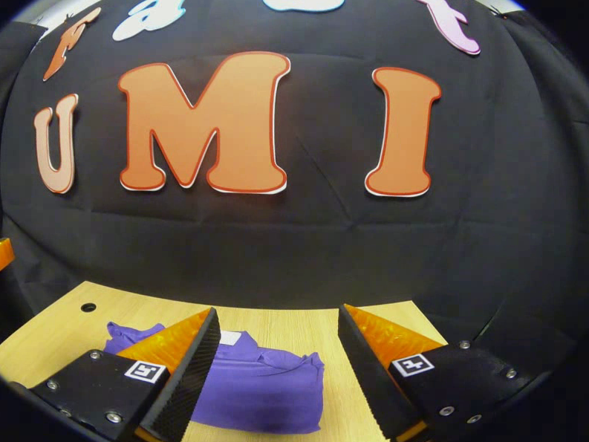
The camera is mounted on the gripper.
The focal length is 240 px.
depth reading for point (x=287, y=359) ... 42.1 cm.
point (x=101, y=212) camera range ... 42.3 cm.
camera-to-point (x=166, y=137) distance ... 36.2 cm.
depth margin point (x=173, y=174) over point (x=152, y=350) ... 31.7 cm.
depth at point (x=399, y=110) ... 37.2 cm.
